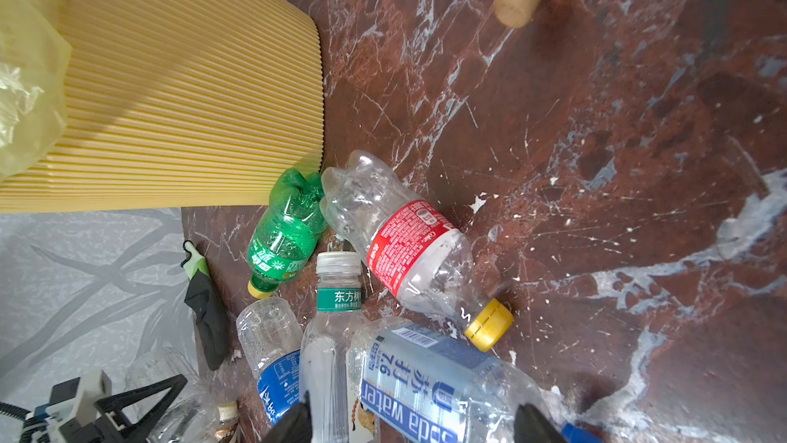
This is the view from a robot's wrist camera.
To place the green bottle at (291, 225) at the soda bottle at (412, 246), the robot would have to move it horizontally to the right in the image.
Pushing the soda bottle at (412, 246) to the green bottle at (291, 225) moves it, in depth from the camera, farther
